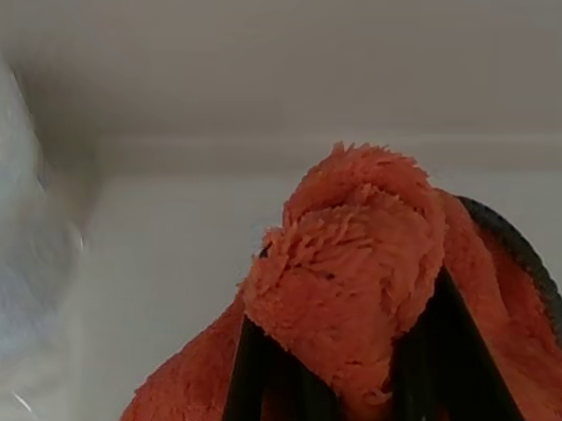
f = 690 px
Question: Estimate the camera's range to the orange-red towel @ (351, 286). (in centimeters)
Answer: 9.0

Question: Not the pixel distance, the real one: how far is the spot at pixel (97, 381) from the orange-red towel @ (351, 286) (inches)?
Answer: 5.5

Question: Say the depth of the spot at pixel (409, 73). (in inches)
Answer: 9.2

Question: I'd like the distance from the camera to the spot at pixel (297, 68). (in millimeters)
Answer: 231

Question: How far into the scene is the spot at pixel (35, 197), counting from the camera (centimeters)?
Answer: 19.6

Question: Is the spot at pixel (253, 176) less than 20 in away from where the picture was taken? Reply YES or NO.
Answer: YES

